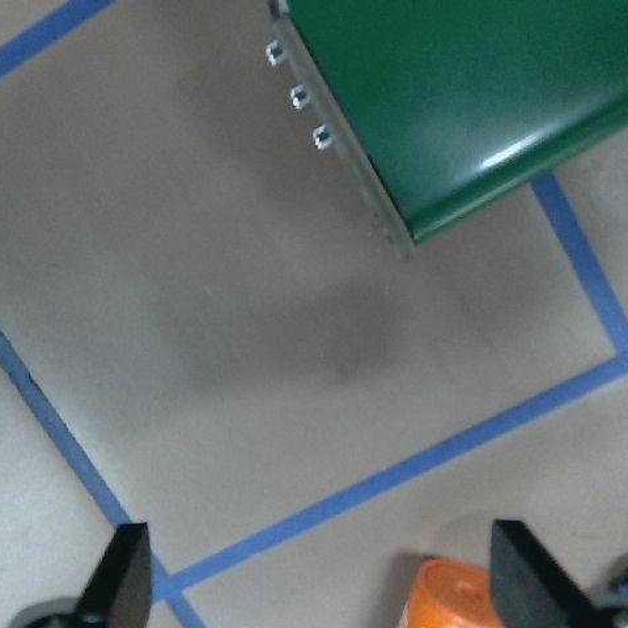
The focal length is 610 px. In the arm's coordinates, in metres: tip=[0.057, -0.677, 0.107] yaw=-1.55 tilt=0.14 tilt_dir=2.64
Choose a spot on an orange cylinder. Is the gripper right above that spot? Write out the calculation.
Orange cylinder: at (450, 592)
Going straight down, the gripper lands at: (323, 390)
Gap right in the picture ≈ 0.054 m
Gap up in the picture ≈ -0.081 m
Picture right, in the arm's axes = (cos(yaw), sin(yaw)) = (cos(-1.55), sin(-1.55)) = (0.021, -1.000)
Picture up, in the arm's axes = (-sin(yaw), cos(yaw)) = (1.000, 0.021)
Move = gap right × picture right + gap up × picture up = 0.054 × (0.021, -1.000) + (-0.081) × (1.000, 0.021) = (-0.080, -0.056) m
Goal = tip + move = (0.057, -0.677) + (-0.080, -0.056) = (-0.023, -0.733) m
Length of the move = √((-0.080)² + (-0.056)²) = 0.098 m
Lined up (within 0.02 m)? 0.098 ≥ 0.02, so no
